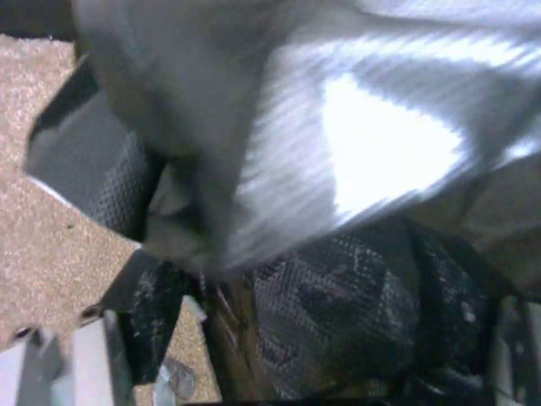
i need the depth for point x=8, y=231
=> Close to 28.9 cm.
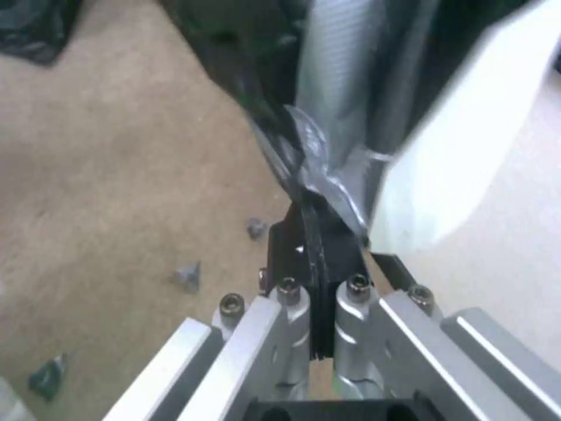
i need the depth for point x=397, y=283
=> Close to 66.4 cm.
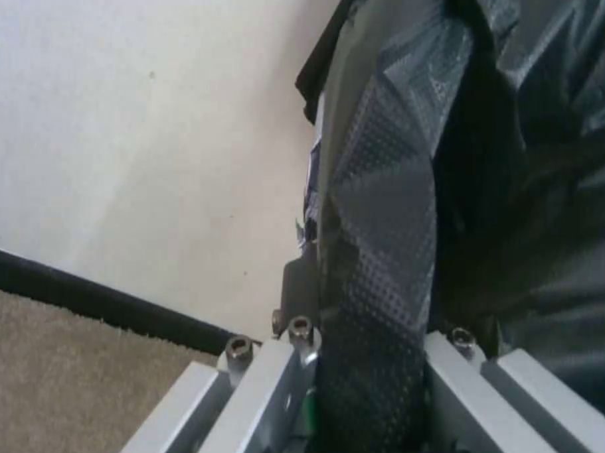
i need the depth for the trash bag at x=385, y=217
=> Close to 9.8 cm.
